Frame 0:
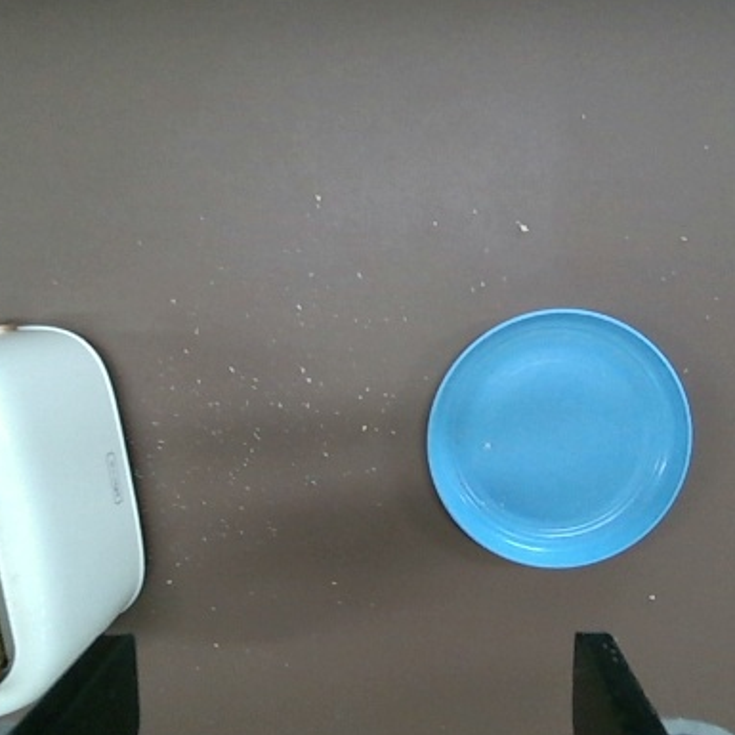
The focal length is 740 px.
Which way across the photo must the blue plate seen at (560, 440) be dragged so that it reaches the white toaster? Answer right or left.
left
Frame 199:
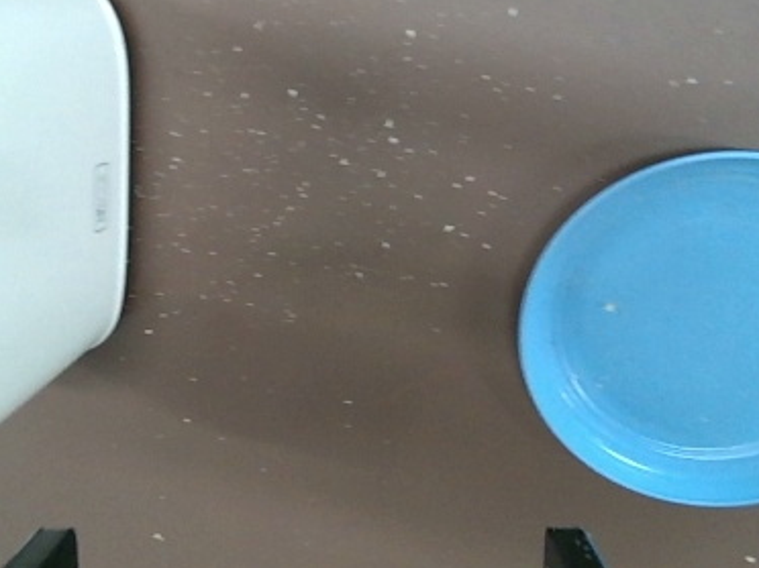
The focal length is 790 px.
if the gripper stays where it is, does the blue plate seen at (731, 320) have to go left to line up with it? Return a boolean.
True
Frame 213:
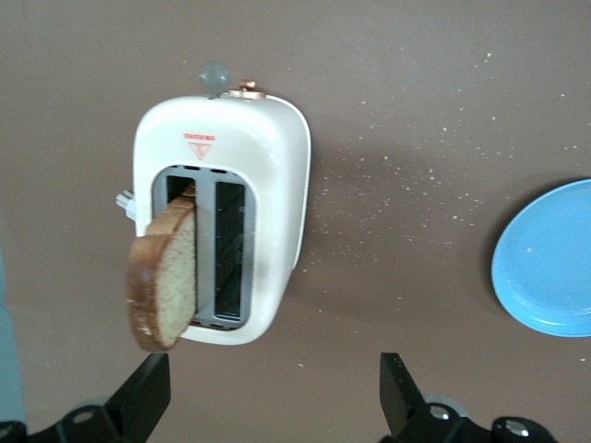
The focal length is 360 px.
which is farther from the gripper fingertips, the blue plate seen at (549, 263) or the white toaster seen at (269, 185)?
blue plate
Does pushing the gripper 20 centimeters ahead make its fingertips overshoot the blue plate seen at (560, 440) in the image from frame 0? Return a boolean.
False
